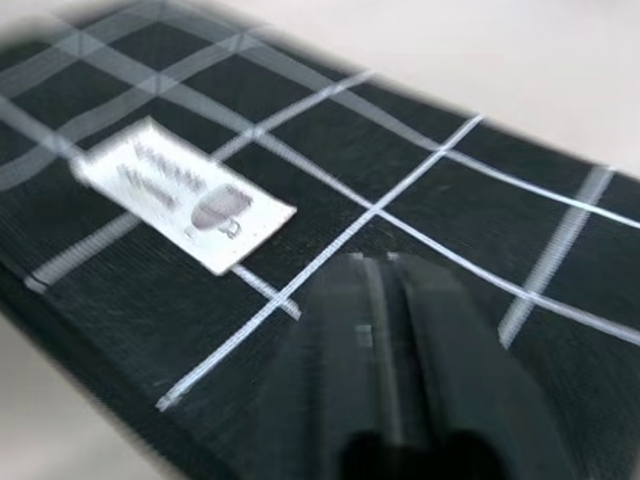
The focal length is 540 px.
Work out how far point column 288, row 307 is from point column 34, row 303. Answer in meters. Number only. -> 0.055
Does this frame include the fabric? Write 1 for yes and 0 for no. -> 1
